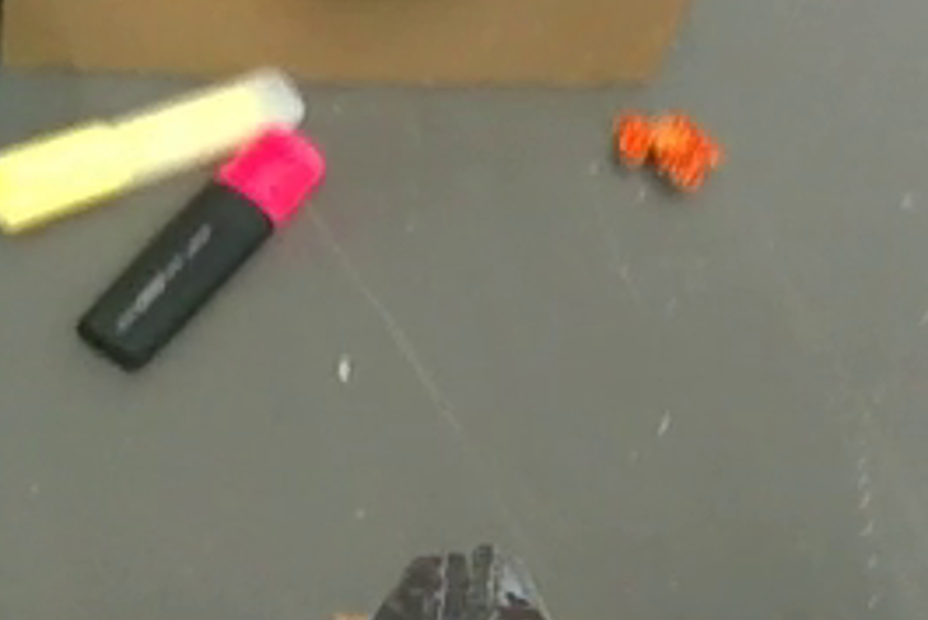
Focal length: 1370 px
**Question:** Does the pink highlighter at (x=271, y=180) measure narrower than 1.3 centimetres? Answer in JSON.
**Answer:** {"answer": false}

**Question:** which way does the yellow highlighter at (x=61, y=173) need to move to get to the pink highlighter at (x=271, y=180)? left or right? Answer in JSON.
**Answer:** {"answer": "right"}

